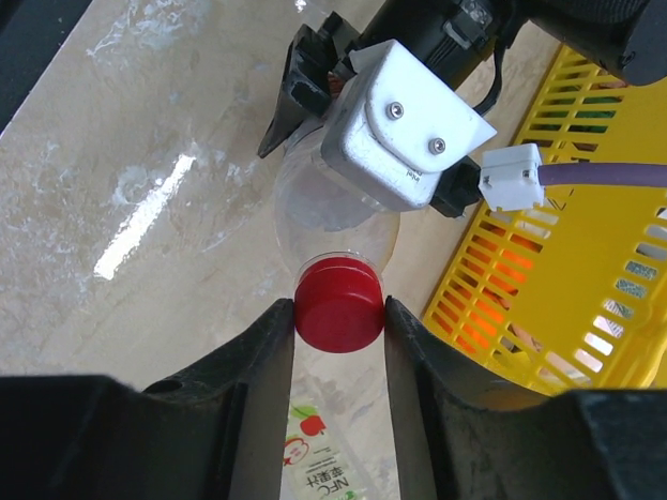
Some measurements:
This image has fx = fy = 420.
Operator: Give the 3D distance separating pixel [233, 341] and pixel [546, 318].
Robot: 34.0 cm
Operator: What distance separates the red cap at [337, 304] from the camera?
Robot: 13.7 cm
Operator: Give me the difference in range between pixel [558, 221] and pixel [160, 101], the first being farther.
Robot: 7.3 cm
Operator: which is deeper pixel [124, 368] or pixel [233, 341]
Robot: pixel [124, 368]
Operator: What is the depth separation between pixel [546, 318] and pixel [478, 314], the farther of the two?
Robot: 6.7 cm
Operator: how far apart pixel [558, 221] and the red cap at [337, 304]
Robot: 32.9 cm
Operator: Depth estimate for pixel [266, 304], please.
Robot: 41.1 cm
